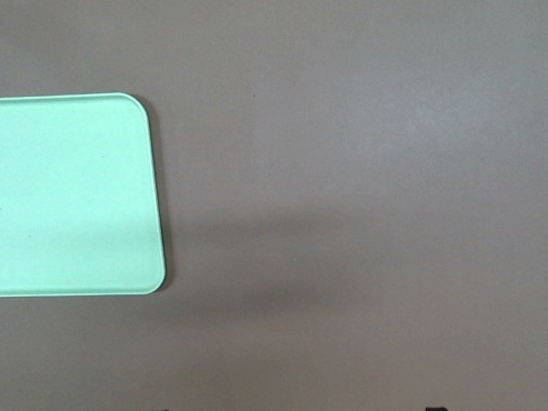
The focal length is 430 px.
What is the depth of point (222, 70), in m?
0.534
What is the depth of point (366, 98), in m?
0.532
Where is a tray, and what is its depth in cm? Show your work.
Position in the image: (63, 209)
Edges: (64, 95), (67, 295)
Size in the image = sqrt((67 - 64)^2 + (295 - 95)^2) = 200 px
True size ≈ 27.1 cm
Distance = focal length * true size / size in the image = 430 * 27.1 / 200 = 58.3 cm
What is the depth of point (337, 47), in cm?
52.1
